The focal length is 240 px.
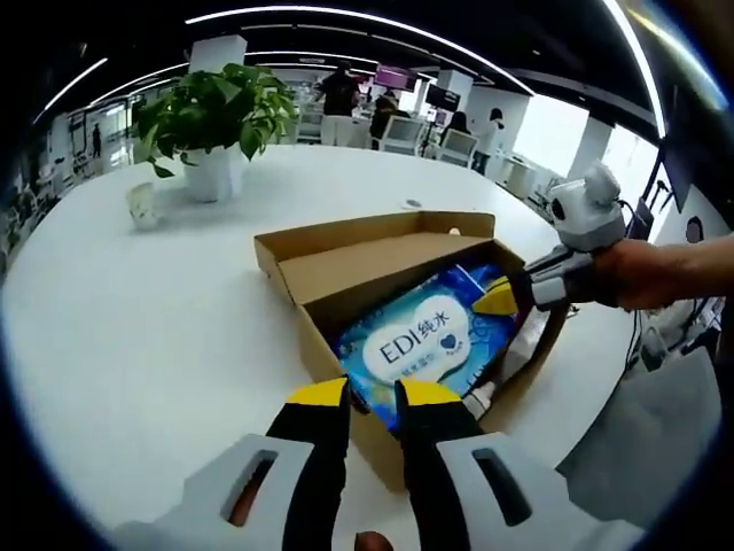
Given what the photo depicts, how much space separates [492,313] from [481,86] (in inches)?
291.20

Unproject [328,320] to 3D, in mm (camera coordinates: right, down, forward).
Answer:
(-40, 40, 199)

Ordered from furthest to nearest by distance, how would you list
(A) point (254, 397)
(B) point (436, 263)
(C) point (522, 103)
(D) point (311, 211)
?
(C) point (522, 103) > (D) point (311, 211) > (B) point (436, 263) > (A) point (254, 397)

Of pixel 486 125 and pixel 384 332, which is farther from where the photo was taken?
pixel 486 125

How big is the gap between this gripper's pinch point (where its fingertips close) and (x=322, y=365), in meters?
0.056

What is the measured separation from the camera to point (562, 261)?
0.191 m

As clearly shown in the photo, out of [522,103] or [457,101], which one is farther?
[522,103]

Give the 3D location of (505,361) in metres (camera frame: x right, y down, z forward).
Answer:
(0.135, 0.091, 0.215)

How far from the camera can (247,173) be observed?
57.0 centimetres

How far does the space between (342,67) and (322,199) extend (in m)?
2.711

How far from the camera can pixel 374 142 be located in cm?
263.8

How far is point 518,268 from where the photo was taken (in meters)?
0.299

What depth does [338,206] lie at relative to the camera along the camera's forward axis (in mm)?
496

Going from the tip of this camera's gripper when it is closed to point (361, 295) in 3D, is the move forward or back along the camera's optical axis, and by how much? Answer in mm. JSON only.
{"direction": "forward", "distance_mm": 83}

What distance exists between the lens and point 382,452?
0.438 feet

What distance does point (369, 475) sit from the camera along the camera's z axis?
5.92 inches

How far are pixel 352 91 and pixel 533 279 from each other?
2.953 m

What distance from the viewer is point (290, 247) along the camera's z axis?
0.301 m

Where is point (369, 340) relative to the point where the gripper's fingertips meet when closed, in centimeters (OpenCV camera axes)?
(-0.3, 0.9, 8.6)

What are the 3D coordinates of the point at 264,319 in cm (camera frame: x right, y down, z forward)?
(-12.6, 5.2, 25.1)

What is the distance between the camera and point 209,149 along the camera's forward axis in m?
0.324

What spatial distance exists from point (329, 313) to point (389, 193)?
484 millimetres

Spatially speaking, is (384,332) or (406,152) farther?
(406,152)

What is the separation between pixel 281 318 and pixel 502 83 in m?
6.814

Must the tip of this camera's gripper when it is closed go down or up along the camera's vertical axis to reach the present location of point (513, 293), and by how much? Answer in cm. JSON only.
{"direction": "up", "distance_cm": 3.2}

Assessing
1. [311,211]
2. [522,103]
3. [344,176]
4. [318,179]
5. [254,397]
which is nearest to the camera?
[254,397]

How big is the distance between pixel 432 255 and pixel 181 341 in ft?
0.988
